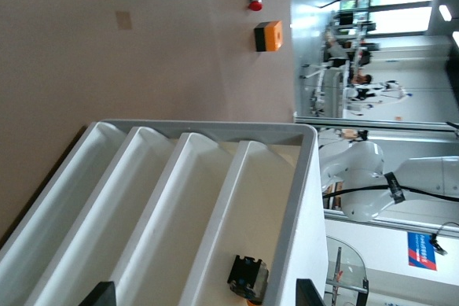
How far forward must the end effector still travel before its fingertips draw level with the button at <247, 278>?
about 0.137 m

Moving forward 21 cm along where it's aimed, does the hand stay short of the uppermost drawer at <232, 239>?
no

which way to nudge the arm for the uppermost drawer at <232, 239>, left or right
right

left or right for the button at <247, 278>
right

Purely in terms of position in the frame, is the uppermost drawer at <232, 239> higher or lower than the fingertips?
higher

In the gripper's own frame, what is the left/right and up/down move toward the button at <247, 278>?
right by 0.032 m / down by 0.059 m

